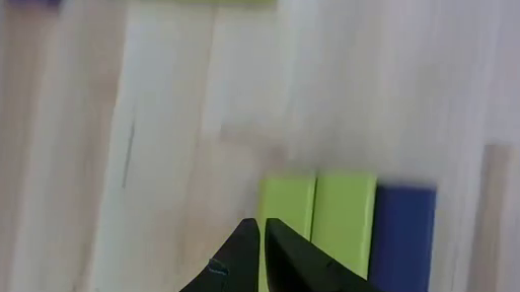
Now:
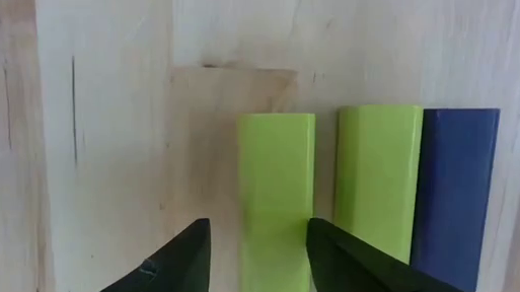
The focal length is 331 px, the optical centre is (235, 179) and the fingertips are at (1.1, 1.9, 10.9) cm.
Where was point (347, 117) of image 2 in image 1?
[320, 183]
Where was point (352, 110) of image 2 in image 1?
[322, 178]
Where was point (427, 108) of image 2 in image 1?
[379, 185]
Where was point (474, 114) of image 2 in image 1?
[415, 193]
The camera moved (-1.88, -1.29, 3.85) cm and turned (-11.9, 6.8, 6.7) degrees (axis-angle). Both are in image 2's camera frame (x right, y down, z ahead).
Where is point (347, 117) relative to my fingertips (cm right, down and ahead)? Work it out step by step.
In image 1: (320, 183)
Lens distortion: small
With the camera's turn undone = (320, 183) rotated by (11.9, -6.8, -6.7) degrees = (276, 106)
Shift in x = 276 - 347 = -71 px
Pixels from centre = 276 - 235 = 41 px
Depth = (focal length · move right - pixels from centre · move ahead) / shift = (331 · (-1.88) - 41 · 3.85) / (-71) = (-622.28 - 157.85) / (-71) = -780.13 / (-71) = 11.0 cm
Right of the camera = (x - centre x) · depth / focal length = (347 - 235) · 11.0 / 331 = 3.7 cm
Down from the camera = (y - centre y) · depth / focal length = (117 - 179) · 11.0 / 331 = -2.1 cm
From the fingertips = (right, down, depth) - fingertips = (3.7, -2.1, 11.0) - (1.1, 1.9, 10.9) = (2.6, -4.0, 0.1) cm
If I closed now, would that point be between the fingertips? no
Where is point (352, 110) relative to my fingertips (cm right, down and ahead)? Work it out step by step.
In image 1: (322, 178)
Lens distortion: small
With the camera's turn undone = (322, 178) rotated by (11.9, -6.8, -6.7) degrees = (278, 101)
Shift in x = 278 - 352 = -74 px
Pixels from centre = 278 - 235 = 43 px
Depth = (focal length · move right - pixels from centre · move ahead) / shift = (331 · (-1.88) - 43 · 3.85) / (-74) = (-622.28 - 165.55) / (-74) = -787.83 / (-74) = 10.6 cm
Right of the camera = (x - centre x) · depth / focal length = (352 - 235) · 10.6 / 331 = 3.7 cm
Down from the camera = (y - centre y) · depth / focal length = (110 - 179) · 10.6 / 331 = -2.2 cm
From the fingertips = (right, down, depth) - fingertips = (3.7, -2.2, 10.6) - (1.1, 1.9, 10.9) = (2.6, -4.1, -0.3) cm
If I closed now, would that point be between the fingertips? no
